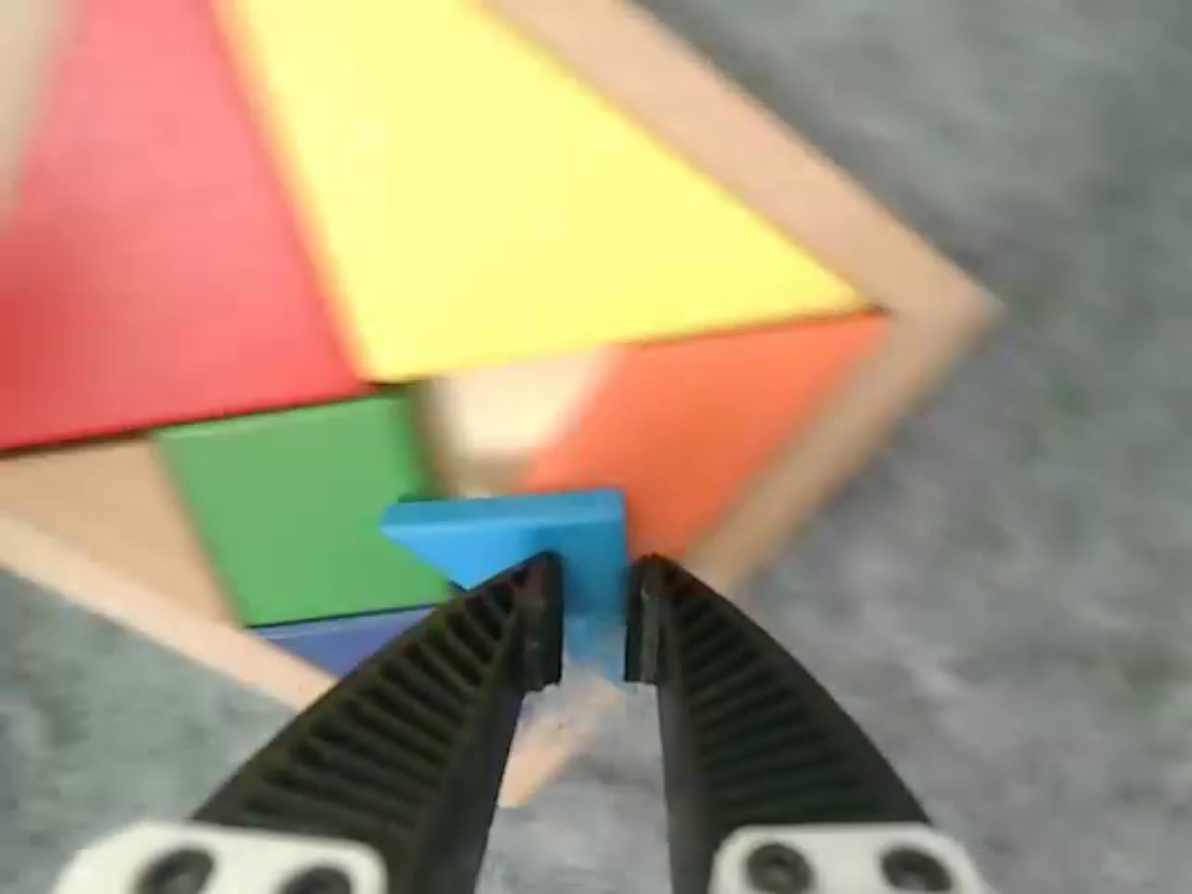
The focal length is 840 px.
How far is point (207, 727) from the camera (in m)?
0.162
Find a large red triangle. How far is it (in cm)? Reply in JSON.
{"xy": [149, 282], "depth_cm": 11.4}
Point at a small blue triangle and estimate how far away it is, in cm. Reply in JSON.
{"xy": [513, 526], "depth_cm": 12.6}
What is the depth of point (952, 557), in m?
0.139
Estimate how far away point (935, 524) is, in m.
0.136
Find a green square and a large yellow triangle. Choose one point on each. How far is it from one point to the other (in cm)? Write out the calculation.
Green square: at (298, 505), depth ~ 12.9 cm
Large yellow triangle: at (505, 185), depth ~ 10.7 cm
Difference in the image plane ~ 5.4 cm
Depth difference = 12.9 - 10.7 = 2.2 cm
Distance = sqrt(difference in the image plane**2 + depth difference**2) = sqrt(5.4**2 + 2.2**2) = 5.8 cm
